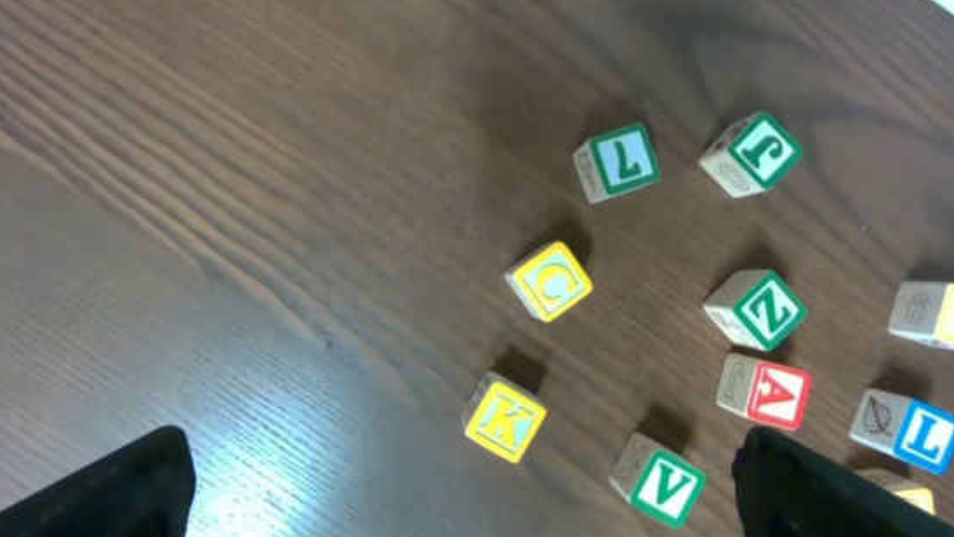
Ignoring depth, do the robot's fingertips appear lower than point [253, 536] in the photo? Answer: No
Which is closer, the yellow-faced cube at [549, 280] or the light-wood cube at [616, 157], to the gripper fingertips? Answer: The yellow-faced cube
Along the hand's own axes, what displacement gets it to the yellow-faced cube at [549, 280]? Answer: 1.7 inches to the right, then 2.2 inches down, then 6.8 inches forward
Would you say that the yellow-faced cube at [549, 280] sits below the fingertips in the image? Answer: No
